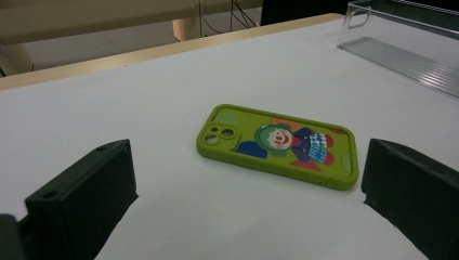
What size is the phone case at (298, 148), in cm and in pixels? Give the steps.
Actual span ≈ 15.0 cm
Opposite edges: (205, 125), (356, 162)
Span in the image = √((356 − 205)² + (162 − 125)²) = 155 px
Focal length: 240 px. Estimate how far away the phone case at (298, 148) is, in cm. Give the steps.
Depth = focal length × actual span ÷ span in the image = 240 × 15.0 ÷ 155 = 23.2 cm
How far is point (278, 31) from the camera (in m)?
0.52
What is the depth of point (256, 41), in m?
0.45
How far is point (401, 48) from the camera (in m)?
0.42
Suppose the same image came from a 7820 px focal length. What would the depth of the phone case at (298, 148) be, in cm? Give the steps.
Depth = focal length × actual span ÷ span in the image = 7820 × 15.0 ÷ 155 = 756.8 cm
